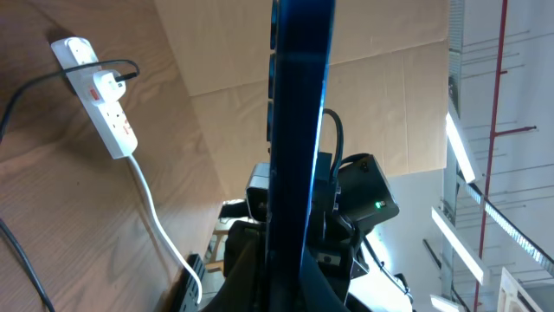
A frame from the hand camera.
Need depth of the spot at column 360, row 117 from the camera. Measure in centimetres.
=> about 87.8 centimetres
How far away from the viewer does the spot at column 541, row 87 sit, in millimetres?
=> about 2869 millimetres
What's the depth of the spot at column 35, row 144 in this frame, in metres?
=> about 0.370 metres
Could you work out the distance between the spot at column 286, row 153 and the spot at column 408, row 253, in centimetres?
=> about 472.0 centimetres
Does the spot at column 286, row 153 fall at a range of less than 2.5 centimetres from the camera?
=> no
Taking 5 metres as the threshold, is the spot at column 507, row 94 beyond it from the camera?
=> no
